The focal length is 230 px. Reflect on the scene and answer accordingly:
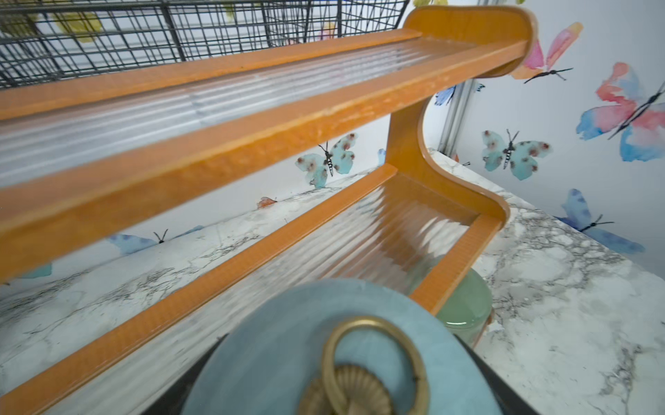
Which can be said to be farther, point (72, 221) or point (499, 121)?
point (499, 121)

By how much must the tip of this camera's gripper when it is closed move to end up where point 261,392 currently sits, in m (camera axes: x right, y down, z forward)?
(-0.018, -0.010, -0.040)

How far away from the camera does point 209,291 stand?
0.178 m

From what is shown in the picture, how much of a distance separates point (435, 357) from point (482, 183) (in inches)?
23.23

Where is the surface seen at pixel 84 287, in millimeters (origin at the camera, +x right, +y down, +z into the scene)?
(-383, 109, 355)

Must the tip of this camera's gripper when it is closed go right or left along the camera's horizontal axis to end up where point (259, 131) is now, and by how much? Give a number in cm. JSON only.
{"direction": "left", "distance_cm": 2.0}

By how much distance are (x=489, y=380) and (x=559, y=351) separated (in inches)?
13.91

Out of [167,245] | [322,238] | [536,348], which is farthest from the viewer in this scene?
[167,245]

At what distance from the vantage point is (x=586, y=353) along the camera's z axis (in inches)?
11.42

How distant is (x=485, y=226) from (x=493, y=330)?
0.173m

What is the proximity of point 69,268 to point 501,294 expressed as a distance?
67.7 centimetres

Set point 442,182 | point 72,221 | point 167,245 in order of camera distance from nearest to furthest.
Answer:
point 72,221 < point 442,182 < point 167,245

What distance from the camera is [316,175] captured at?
1.733 feet

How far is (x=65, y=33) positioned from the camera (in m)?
0.256

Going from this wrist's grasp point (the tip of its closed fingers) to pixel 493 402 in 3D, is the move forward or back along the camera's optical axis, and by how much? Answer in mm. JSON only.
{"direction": "back", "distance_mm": 37}

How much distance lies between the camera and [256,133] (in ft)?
0.203

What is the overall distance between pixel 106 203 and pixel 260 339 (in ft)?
0.153

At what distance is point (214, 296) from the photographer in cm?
17.7

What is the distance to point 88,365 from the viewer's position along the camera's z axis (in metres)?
0.144

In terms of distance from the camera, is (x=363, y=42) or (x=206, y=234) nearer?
(x=363, y=42)

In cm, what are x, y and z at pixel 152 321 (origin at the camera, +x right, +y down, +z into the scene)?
(-12.8, 7.2, 16.2)

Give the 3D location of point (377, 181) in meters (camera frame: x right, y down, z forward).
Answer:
(0.049, -0.033, 0.278)

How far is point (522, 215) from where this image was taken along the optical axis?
471mm

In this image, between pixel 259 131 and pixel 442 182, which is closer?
pixel 259 131

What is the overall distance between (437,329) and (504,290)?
0.369 meters

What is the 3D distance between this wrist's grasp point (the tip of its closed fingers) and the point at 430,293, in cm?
10.8

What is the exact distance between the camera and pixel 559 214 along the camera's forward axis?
1.676 ft
